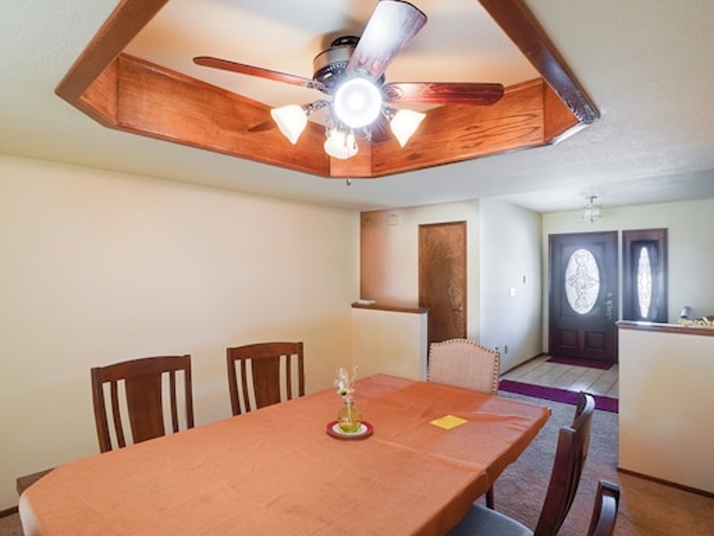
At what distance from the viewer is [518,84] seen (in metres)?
2.15

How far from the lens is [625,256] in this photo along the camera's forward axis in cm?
582

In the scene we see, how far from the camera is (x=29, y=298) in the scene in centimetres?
229

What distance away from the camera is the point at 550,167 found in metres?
2.88

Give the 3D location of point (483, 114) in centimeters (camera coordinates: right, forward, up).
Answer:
(73, 236, 89)

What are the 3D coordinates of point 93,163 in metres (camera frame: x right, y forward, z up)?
(-1.72, 2.45, 0.68)

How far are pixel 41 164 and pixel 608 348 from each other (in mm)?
6891

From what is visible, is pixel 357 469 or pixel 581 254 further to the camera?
pixel 581 254

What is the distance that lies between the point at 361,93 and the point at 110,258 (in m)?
2.18

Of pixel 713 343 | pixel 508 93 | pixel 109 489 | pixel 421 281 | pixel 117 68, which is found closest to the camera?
pixel 109 489

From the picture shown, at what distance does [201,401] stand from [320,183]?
2044 mm

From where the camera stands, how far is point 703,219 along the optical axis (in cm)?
525

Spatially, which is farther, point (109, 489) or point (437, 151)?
point (437, 151)

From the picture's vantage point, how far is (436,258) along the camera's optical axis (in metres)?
4.59

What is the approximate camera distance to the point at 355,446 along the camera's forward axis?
153 centimetres

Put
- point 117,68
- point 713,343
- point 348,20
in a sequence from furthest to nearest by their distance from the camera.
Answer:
point 713,343 → point 117,68 → point 348,20

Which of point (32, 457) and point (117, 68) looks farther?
point (32, 457)

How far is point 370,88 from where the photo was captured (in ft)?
4.69

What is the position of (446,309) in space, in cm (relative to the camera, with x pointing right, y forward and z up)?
(101, 457, -48)

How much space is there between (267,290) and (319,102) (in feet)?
7.85

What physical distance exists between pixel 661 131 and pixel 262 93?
2.14 meters

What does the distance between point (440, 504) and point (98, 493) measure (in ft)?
3.41

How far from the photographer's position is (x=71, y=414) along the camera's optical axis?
2.44 metres
